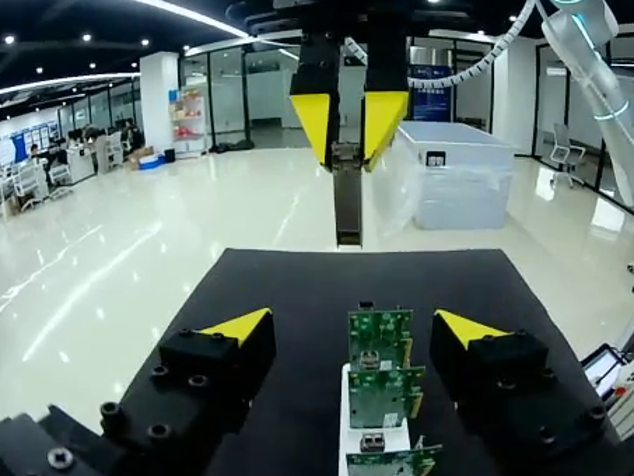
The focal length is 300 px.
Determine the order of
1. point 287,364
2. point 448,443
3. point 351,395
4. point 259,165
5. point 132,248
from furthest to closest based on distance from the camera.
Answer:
point 259,165 > point 132,248 > point 287,364 > point 448,443 > point 351,395

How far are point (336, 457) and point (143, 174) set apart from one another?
19.304 ft

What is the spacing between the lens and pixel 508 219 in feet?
7.75

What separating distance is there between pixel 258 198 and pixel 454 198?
84.63 inches

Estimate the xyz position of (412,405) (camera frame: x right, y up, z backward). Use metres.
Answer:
(0.086, -0.168, -0.247)

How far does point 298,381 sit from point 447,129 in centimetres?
295.6

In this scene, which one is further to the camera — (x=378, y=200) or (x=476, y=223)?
(x=378, y=200)

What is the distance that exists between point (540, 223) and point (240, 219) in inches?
116.65

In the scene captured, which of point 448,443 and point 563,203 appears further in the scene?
point 563,203

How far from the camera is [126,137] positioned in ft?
17.83

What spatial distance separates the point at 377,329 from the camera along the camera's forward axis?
0.969ft

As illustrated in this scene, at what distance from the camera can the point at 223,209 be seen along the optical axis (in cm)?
312.3

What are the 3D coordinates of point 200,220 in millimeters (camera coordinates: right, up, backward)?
(-1205, 154, -2880)

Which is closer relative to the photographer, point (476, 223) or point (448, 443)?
point (448, 443)

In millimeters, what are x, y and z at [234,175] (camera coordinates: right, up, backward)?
(-1279, 917, -4318)

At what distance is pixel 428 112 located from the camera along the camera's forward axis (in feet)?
14.51

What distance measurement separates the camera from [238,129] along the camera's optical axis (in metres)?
5.62

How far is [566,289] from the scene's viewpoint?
139.5 cm

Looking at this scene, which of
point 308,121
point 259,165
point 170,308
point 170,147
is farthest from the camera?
point 170,147

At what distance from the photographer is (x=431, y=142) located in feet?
6.82

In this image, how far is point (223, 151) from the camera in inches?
222.28

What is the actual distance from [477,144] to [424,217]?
0.73 m

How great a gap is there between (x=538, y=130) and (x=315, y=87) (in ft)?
20.05
